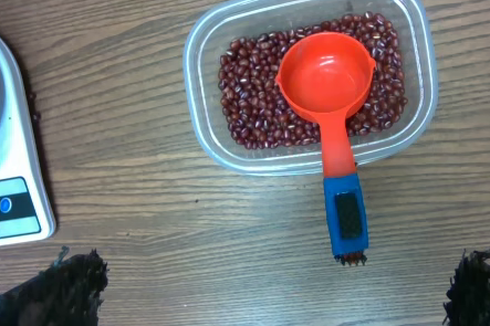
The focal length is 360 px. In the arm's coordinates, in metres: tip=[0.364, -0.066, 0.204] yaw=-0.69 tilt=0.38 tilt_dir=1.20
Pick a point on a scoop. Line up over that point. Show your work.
Scoop: at (324, 76)
Spot straight below the gripper: (313, 167)
Offset right in the image ≈ 0.009 m
Offset up in the image ≈ 0.072 m
Image right, in the arm's axes = (cos(yaw), sin(yaw)) = (cos(-0.69), sin(-0.69)) = (0.771, -0.637)
Image up, in the arm's axes = (-sin(yaw), cos(yaw)) = (0.637, 0.771)
Move = offset right × image right + offset up × image up = 0.009 × (0.771, -0.637) + 0.072 × (0.637, 0.771) = (0.053, 0.050) m
New position = tip + move = (0.364, -0.066) + (0.053, 0.050) = (0.417, -0.016) m
Distance to move = √(0.053² + 0.050²) = 0.073 m
Already lined up (within 0.02 m)? 0.073 ≥ 0.02, so no
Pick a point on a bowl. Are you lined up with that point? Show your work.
Bowl: at (308, 1)
Spot straight below the gripper: (313, 167)
Offset right in the image ≈ -0.002 m
Offset up in the image ≈ 0.117 m
Image right, in the arm's axes = (cos(yaw), sin(yaw)) = (cos(-0.69), sin(-0.69)) = (0.771, -0.637)
Image up, in the arm's axes = (-sin(yaw), cos(yaw)) = (0.637, 0.771)
Move = offset right × image right + offset up × image up = -0.002 × (0.771, -0.637) + 0.117 × (0.637, 0.771) = (0.073, 0.091) m
New position = tip + move = (0.364, -0.066) + (0.073, 0.091) = (0.437, 0.025) m
Distance to move = √(0.073² + 0.091²) = 0.117 m
Lined up (within 0.02 m)? 0.117 ≥ 0.02, so no
